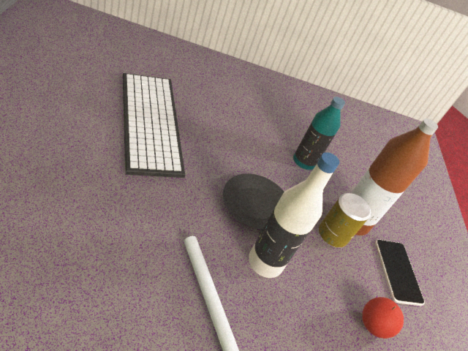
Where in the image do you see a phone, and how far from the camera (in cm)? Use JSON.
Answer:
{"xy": [399, 273], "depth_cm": 95.1}

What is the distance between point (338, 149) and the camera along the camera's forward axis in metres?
1.216

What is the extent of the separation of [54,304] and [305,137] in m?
0.675

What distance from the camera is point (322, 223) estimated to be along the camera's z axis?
960mm

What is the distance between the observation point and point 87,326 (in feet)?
2.261

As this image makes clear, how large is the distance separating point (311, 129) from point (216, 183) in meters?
0.272

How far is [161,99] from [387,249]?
667mm

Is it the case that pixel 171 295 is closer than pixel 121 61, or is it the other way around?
pixel 171 295

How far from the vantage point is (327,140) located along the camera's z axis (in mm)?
1042

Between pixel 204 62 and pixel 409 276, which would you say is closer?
pixel 409 276

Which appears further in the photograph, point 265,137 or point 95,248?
point 265,137

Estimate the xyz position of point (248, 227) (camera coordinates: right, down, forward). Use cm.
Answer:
(3.1, 11.3, 92.5)

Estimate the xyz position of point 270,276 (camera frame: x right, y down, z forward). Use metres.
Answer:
(0.073, 0.201, 0.851)

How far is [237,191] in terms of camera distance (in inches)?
38.57

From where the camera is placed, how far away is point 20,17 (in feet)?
3.961

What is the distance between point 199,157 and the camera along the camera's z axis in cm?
102.9

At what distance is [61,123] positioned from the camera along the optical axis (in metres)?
0.974

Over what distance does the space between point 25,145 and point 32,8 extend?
0.570 meters
